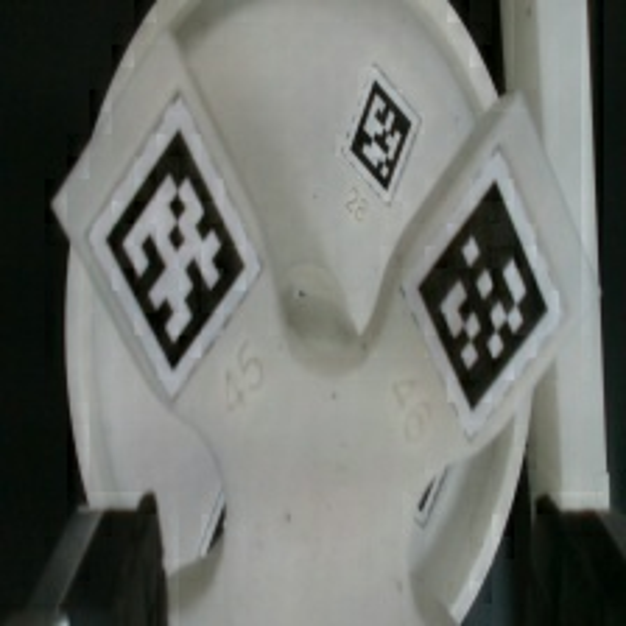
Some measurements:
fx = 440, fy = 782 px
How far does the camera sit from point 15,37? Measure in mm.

188 millimetres

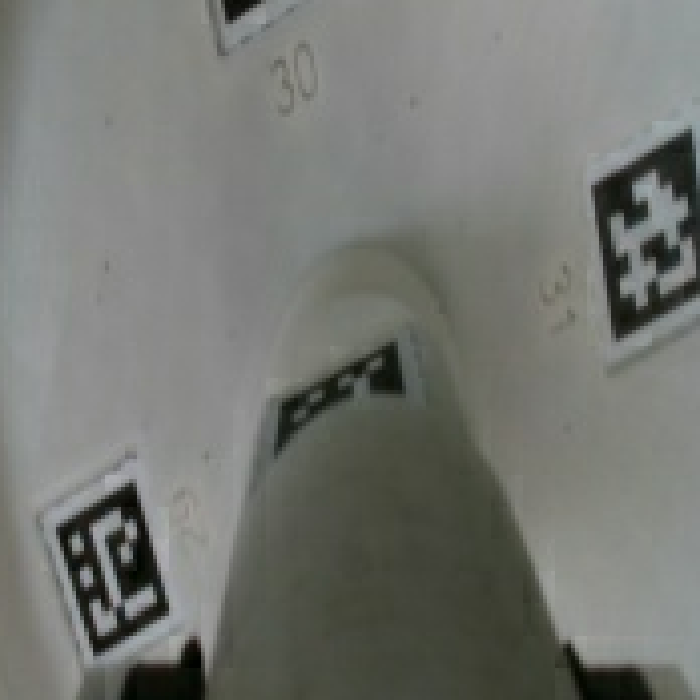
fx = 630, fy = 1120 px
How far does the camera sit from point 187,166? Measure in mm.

134 millimetres

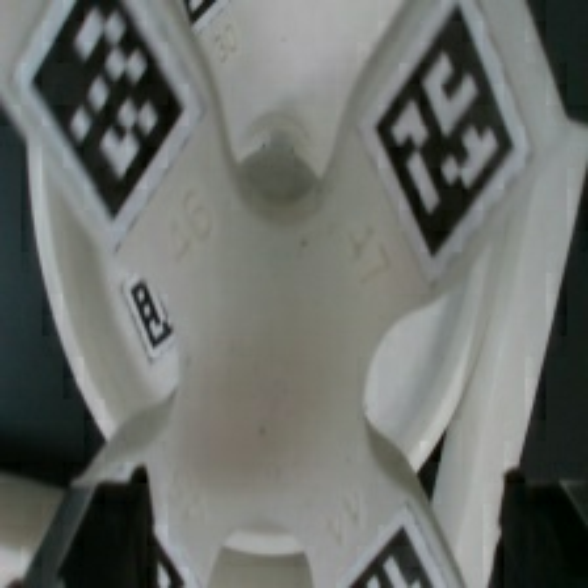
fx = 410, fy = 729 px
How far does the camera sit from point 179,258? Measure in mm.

84 millimetres

